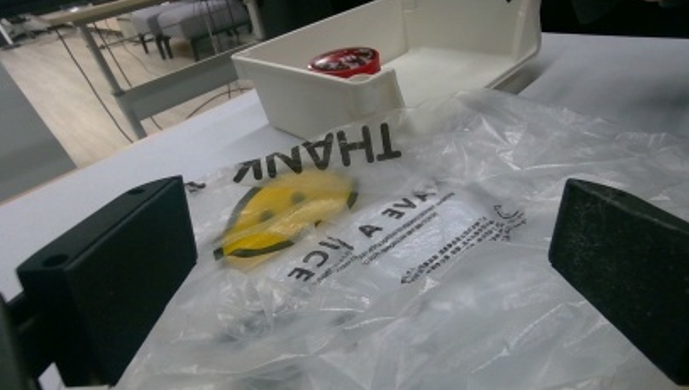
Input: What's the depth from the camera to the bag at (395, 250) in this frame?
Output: The bag at (395, 250) sits about 0.230 m away.
